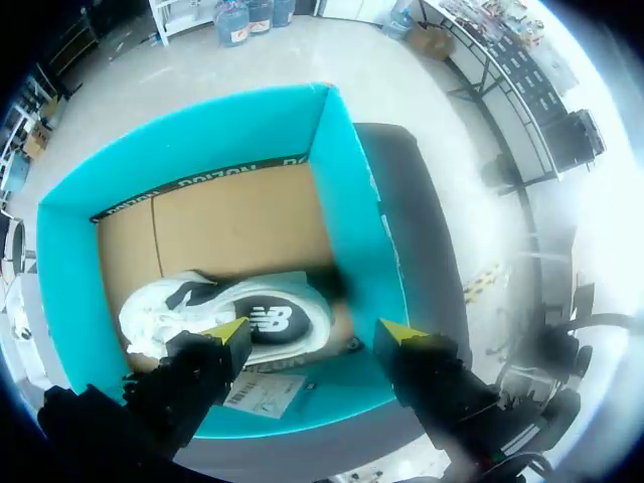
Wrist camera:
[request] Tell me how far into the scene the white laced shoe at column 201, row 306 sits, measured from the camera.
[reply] 17.7 cm.
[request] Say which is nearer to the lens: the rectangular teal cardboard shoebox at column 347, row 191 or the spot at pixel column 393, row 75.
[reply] The rectangular teal cardboard shoebox at column 347, row 191.
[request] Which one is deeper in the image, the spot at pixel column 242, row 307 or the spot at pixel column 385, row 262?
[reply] The spot at pixel column 242, row 307.
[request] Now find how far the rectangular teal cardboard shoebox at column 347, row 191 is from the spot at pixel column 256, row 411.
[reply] 23.3 cm.
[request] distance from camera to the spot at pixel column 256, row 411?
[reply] 15.2 cm.
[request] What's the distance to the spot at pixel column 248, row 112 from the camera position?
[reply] 16.1 cm.
